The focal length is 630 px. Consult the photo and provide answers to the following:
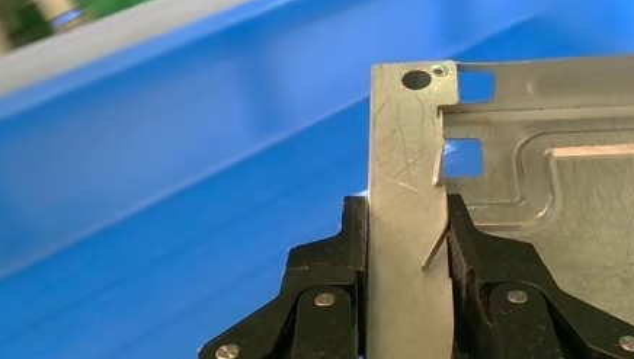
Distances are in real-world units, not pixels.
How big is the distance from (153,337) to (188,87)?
0.11m

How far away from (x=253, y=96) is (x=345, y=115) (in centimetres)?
5.3

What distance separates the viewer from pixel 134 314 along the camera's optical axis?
0.26 m

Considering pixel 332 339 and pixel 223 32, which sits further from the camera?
pixel 223 32

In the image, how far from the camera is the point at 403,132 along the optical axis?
17.4 centimetres

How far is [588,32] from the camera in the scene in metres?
0.36

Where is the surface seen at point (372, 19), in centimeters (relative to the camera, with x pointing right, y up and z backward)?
(2.9, 8.1, -32.3)

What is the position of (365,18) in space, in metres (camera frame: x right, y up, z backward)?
(0.025, 0.081, -0.320)

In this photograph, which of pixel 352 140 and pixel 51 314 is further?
pixel 352 140

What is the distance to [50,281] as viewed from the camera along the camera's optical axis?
27.3cm

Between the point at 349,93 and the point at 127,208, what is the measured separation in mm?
126

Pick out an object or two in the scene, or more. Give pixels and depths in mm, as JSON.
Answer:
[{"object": "blue bin", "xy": [32, 227], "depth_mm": 274}]

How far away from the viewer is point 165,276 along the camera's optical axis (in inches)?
10.57

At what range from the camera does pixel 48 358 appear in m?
0.25

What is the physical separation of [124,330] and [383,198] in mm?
140

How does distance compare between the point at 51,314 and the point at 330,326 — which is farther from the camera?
the point at 51,314

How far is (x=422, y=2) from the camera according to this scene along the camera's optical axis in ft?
1.10

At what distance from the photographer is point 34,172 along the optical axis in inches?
10.38
